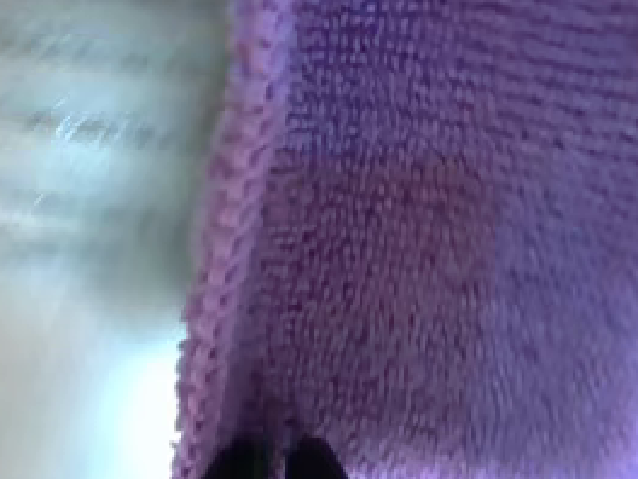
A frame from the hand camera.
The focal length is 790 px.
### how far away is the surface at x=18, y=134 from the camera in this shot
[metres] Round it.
Its depth is about 0.09 metres.

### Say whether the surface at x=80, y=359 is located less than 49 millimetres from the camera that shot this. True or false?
false

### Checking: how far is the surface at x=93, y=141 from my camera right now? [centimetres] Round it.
That's 9 centimetres.

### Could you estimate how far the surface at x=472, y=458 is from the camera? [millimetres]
Estimated at 107 millimetres.

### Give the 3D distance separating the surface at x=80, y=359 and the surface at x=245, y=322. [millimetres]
The distance is about 22 millimetres.

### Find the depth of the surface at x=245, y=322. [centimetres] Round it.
Around 10 centimetres.

